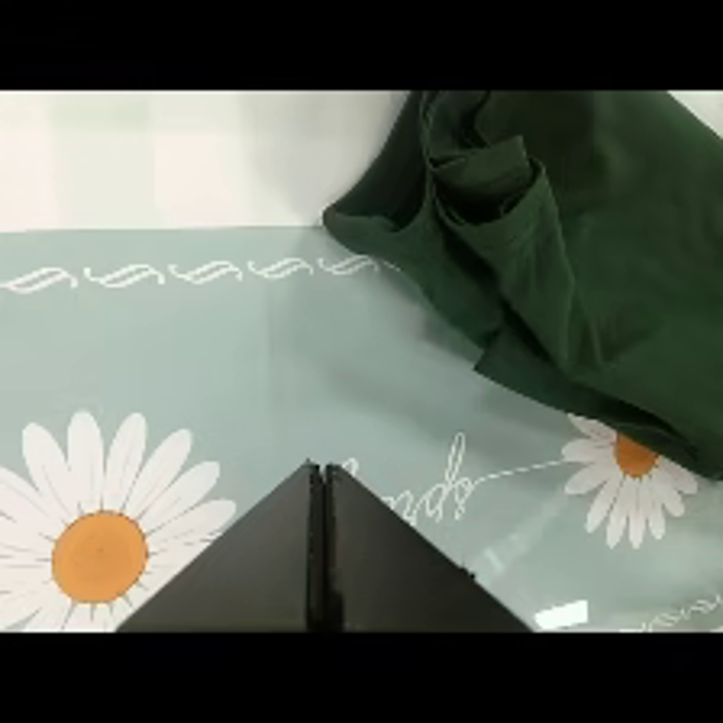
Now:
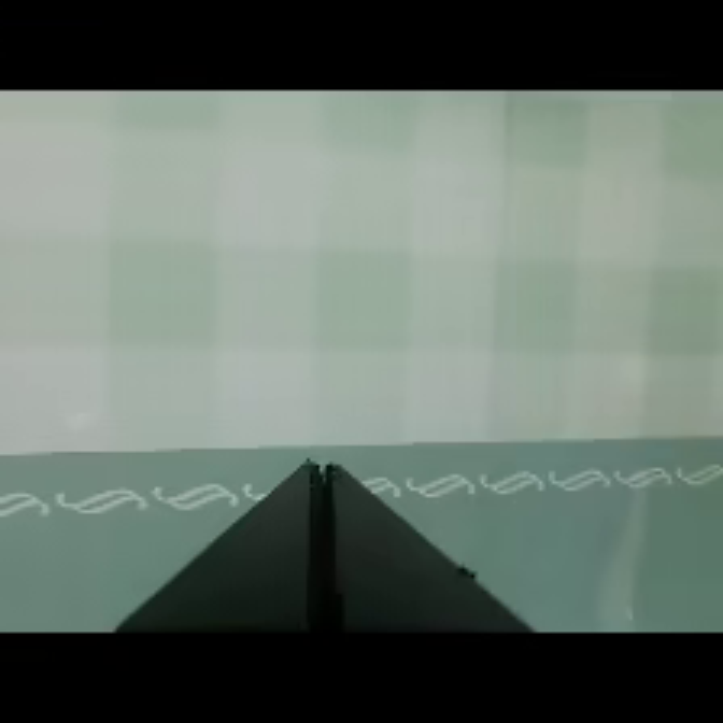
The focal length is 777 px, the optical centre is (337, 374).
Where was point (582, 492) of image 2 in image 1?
[358, 277]
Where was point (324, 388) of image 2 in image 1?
[70, 168]
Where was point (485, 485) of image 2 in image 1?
[258, 271]
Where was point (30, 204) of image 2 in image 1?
out of view
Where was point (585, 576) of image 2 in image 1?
[374, 363]
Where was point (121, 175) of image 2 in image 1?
out of view
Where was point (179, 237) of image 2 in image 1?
out of view
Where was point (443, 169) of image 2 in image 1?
out of view
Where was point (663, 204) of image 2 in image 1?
out of view
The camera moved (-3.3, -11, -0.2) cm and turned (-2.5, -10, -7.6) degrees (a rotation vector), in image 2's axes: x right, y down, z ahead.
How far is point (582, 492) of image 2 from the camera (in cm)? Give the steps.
Match in image 1: (358, 277)
Lens distortion: small
Corrected for the turn = (358, 277) rotated by (2.5, 10, 7.6) degrees = (511, 253)
Disparity in y = 253 - 492 = -239 px
Pixels from centre = 253 - 374 = -121 px
Depth = (focal length * move down - pixels from centre * move ahead) / disparity = (777 * (-11) - (-121) * (-0.2)) / (-239) = (-8547 - 24.2) / (-239) = -8571.2 / (-239) = 35.9 cm
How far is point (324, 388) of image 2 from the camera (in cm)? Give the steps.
Match in image 1: (70, 168)
Lens distortion: small
Corrected for the turn = (70, 168) rotated by (2.5, 10, 7.6) degrees = (242, 116)
Disparity in y = 116 - 388 = -272 px
Pixels from centre = 116 - 374 = -258 px
Depth = (focal length * move down - pixels from centre * move ahead) / disparity = (777 * (-11) - (-258) * (-0.2)) / (-272) = (-8547 - 51.6) / (-272) = -8598.6 / (-272) = 31.6 cm
